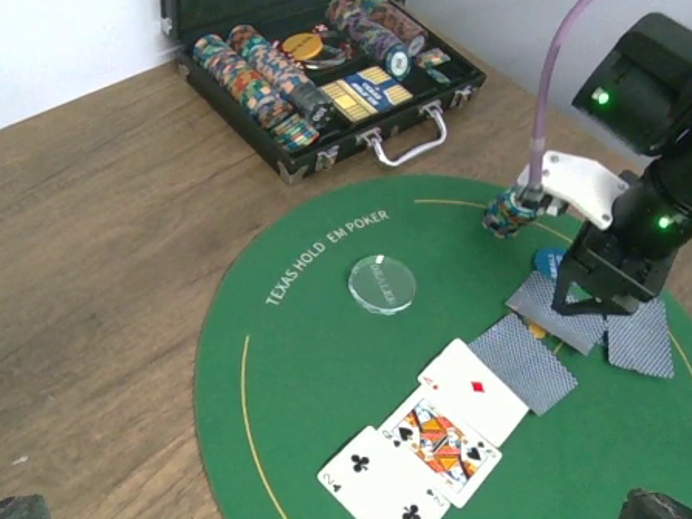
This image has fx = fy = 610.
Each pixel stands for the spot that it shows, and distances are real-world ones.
Operator: How far is it from pixel column 302, row 488 over to pixel column 22, row 140?
Robot: 42.8 cm.
Operator: Who's farther from the camera here, pixel column 609, row 244 or pixel column 637, row 343?
Robot: Pixel column 637, row 343.
Operator: Tell me the distance between the camera and pixel column 75, row 405.
Robot: 43.6 cm.
Operator: Any idea how far pixel column 75, row 405 is from pixel column 630, row 124?
Robot: 43.0 cm.
Operator: Which is the closer of the two, pixel column 630, row 124 or pixel column 22, row 140?
Robot: Pixel column 630, row 124.
